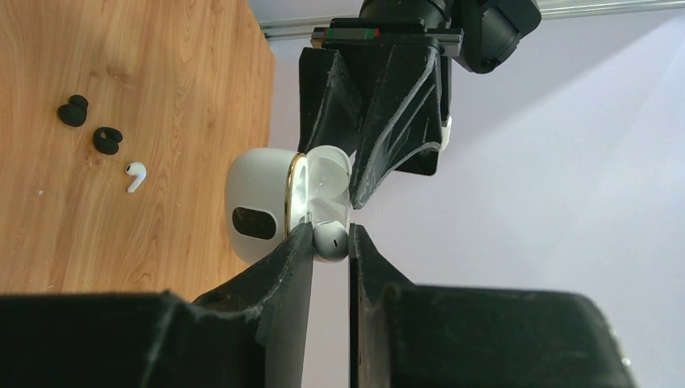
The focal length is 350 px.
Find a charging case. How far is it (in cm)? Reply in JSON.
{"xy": [286, 185], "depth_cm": 12.9}
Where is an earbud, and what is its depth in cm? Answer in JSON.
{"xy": [136, 170], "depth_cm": 34.8}
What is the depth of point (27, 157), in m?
0.249
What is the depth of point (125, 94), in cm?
34.5
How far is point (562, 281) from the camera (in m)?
0.623
